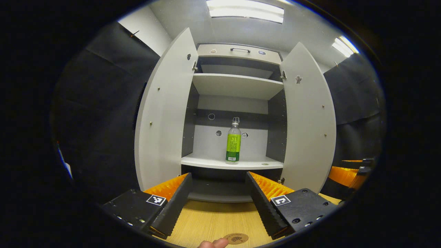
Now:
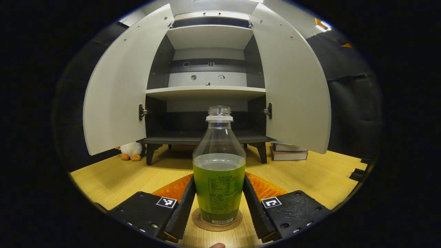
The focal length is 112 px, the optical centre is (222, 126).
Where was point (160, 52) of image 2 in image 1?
[186, 111]
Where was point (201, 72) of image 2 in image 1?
[226, 128]
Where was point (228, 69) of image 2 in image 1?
[251, 125]
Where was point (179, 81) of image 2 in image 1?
[205, 136]
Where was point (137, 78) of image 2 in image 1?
[172, 158]
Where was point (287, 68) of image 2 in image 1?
[306, 161]
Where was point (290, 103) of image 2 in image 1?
[298, 186]
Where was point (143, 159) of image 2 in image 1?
hidden
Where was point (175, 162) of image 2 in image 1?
[201, 208]
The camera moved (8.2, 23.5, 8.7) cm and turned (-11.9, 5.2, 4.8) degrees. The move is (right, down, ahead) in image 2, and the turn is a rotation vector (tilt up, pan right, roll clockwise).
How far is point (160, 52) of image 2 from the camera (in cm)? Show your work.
Match in image 1: (186, 111)
Lens distortion: too large to triangulate
Depth by eye ≈ 34.0 cm
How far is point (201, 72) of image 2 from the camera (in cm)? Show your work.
Match in image 1: (226, 128)
Lens distortion: too large to triangulate
Depth by eye ≈ 58.8 cm
